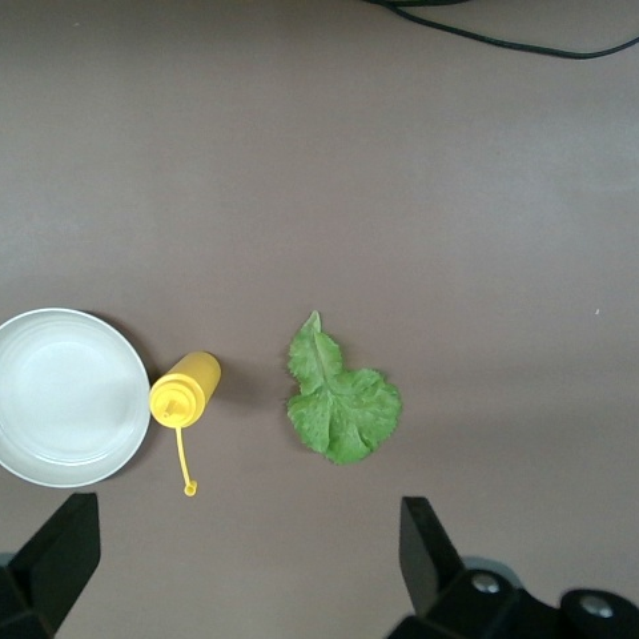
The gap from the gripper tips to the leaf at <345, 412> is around 41.5 centimeters.
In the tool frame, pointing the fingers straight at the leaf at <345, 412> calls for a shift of 7.8 centimeters right and 8.7 centimeters down.
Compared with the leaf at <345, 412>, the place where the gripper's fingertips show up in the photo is lower.
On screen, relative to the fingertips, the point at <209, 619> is lower.
